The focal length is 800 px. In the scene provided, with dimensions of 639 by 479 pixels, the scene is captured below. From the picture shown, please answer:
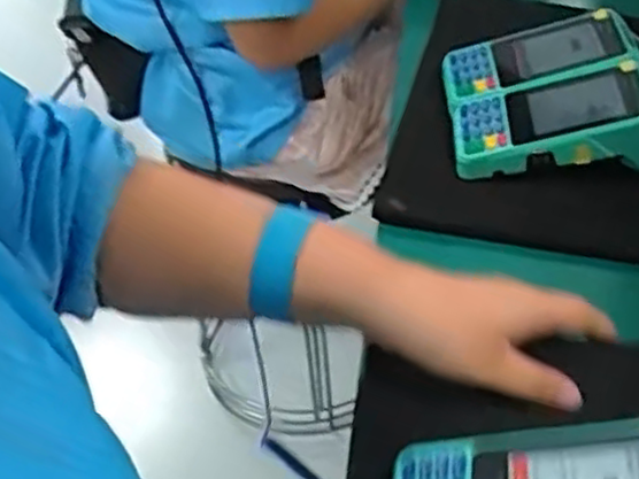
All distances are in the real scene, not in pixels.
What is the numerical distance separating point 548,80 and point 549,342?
261 mm

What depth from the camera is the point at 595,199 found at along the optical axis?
0.556 m

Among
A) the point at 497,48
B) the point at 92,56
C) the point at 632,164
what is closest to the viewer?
the point at 632,164

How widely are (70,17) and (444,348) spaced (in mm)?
701

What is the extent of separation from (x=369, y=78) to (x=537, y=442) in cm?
61.2

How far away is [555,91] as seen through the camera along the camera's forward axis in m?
0.594

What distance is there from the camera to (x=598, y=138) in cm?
53.9

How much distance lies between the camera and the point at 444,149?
618mm

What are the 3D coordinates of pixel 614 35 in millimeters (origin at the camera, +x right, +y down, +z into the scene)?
(227, -159, 608)

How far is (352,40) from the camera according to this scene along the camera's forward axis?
0.898 m

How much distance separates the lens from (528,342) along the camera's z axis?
406 mm

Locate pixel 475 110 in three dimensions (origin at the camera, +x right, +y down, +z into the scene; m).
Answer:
(0.116, -0.095, 0.596)

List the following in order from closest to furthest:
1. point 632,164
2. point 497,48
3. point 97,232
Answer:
point 97,232 → point 632,164 → point 497,48

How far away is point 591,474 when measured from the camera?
33.9 cm

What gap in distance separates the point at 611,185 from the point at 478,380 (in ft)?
0.745

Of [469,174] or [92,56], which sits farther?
[92,56]

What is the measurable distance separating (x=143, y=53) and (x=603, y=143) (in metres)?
0.538

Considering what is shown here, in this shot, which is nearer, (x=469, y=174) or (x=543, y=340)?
(x=543, y=340)

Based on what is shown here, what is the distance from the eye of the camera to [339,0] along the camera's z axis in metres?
0.878

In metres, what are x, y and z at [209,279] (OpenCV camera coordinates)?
(-0.055, 0.022, 0.434)

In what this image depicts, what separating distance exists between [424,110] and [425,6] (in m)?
0.205

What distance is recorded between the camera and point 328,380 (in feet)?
4.206

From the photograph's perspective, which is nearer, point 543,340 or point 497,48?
point 543,340
